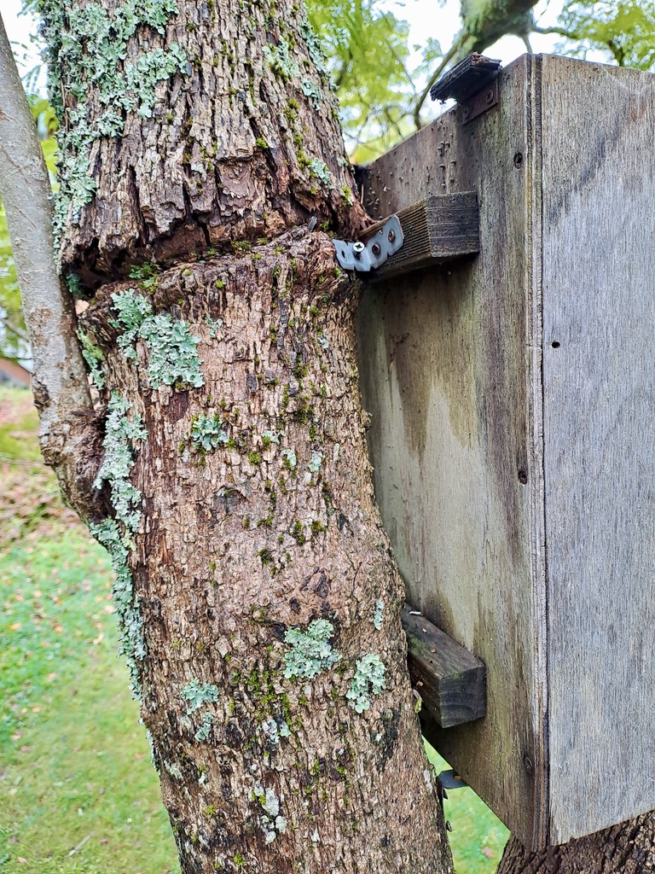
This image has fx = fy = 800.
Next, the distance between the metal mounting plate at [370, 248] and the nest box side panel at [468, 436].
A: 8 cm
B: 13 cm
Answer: B
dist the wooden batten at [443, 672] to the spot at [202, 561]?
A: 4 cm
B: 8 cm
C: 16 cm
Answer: C
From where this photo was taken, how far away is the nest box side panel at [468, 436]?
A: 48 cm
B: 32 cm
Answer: A
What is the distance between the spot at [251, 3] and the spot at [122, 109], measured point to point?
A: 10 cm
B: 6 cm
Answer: A
